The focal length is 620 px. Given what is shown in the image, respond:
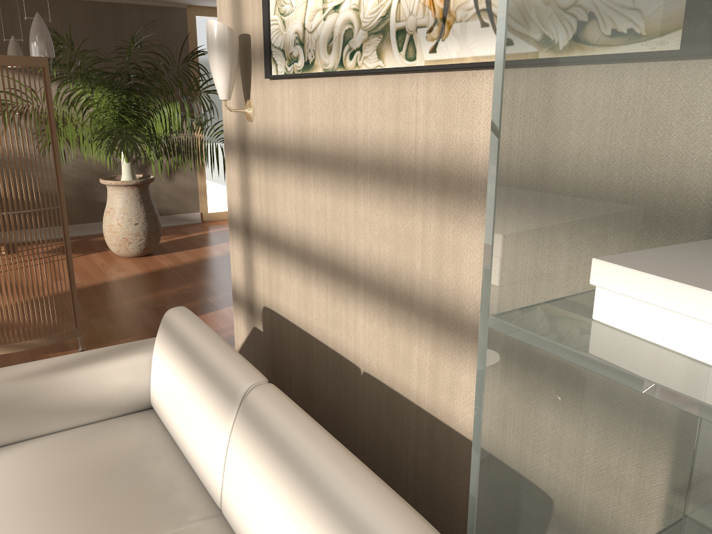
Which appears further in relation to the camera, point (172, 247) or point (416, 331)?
point (172, 247)

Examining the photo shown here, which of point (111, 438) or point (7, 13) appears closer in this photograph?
point (111, 438)

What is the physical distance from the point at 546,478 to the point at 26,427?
189 centimetres

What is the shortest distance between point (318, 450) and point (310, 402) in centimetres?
97

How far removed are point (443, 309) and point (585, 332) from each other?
1.08 metres

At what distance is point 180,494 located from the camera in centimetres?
169

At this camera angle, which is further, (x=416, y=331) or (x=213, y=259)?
(x=213, y=259)

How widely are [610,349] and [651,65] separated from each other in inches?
10.0

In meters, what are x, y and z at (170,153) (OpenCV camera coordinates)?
(-1.69, -1.04, 5.63)

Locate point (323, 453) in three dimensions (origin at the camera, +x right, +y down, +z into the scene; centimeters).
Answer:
(-7, 39, 128)

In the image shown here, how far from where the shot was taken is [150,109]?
5.63 meters

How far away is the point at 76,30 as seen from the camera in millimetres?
6192

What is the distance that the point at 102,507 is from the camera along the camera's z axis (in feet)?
5.33

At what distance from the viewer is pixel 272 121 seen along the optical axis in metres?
2.18

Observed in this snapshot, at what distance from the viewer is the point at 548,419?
1.79ft

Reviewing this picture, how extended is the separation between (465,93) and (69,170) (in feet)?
19.9

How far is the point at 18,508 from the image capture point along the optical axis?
1.63 metres

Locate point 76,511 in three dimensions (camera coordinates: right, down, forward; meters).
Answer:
(-0.73, 0.64, 1.61)

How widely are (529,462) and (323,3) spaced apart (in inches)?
60.9

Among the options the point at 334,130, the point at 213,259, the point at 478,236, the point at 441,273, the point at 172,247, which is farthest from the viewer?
the point at 172,247

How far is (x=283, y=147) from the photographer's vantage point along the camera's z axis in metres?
2.14

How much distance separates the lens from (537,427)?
21.2 inches

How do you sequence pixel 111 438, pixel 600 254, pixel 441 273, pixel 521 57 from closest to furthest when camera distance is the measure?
pixel 521 57, pixel 600 254, pixel 441 273, pixel 111 438
